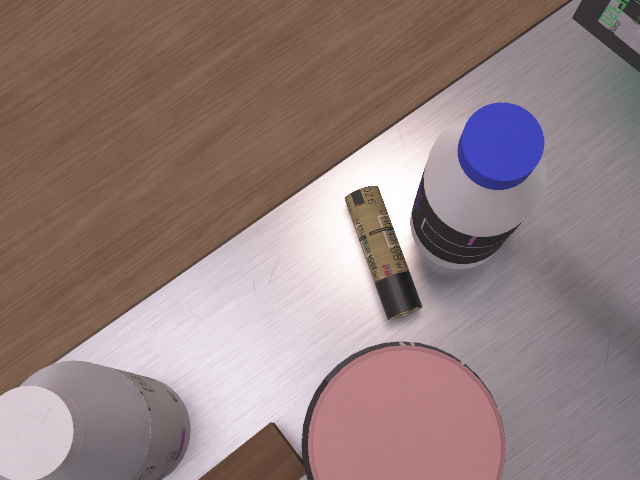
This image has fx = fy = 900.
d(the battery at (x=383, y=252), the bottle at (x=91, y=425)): 18 cm.
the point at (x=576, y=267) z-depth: 45 cm.
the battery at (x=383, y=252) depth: 44 cm.
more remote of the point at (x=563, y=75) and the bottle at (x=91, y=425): The point at (x=563, y=75).
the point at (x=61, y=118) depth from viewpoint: 132 cm.
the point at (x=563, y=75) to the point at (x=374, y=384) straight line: 22 cm.
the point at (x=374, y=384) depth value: 35 cm.
